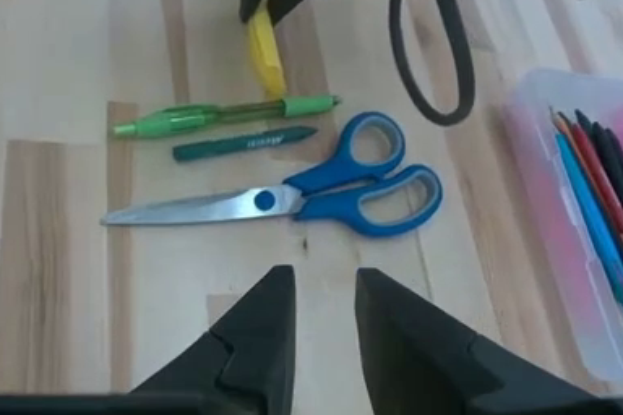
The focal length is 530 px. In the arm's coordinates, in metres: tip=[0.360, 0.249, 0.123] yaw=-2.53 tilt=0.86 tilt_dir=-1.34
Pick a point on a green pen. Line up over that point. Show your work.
Green pen: pixel (229, 114)
Where the gripper would land: (170, 360)
Offset right in the picture ≈ 0.021 m
Offset up in the picture ≈ 0.131 m
Picture right, in the arm's axes = (cos(yaw), sin(yaw)) = (cos(-2.53), sin(-2.53)) = (-0.819, -0.574)
Picture up, in the arm's axes = (-sin(yaw), cos(yaw)) = (0.574, -0.819)
Move = offset right × picture right + offset up × picture up = 0.021 × (-0.819, -0.574) + 0.131 × (0.574, -0.819) = (0.058, -0.119) m
New position = tip + move = (0.360, 0.249) + (0.058, -0.119) = (0.418, 0.130) m
Length of the move = √(0.058² + (-0.119)²) = 0.132 m
Already lined up (within 0.02 m)? 0.132 ≥ 0.02, so no
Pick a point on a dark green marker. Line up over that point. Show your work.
Dark green marker: pixel (245, 145)
Where the gripper would land: (170, 360)
Offset right in the picture ≈ 0.030 m
Offset up in the picture ≈ 0.113 m
Picture right, in the arm's axes = (cos(yaw), sin(yaw)) = (cos(-2.53), sin(-2.53)) = (-0.819, -0.574)
Picture up, in the arm's axes = (-sin(yaw), cos(yaw)) = (0.574, -0.819)
Move = offset right × picture right + offset up × picture up = 0.030 × (-0.819, -0.574) + 0.113 × (0.574, -0.819) = (0.040, -0.110) m
New position = tip + move = (0.360, 0.249) + (0.040, -0.110) = (0.400, 0.139) m
Length of the move = √(0.040² + (-0.110)²) = 0.117 m
Already lined up (within 0.02 m)? 0.117 ≥ 0.02, so no
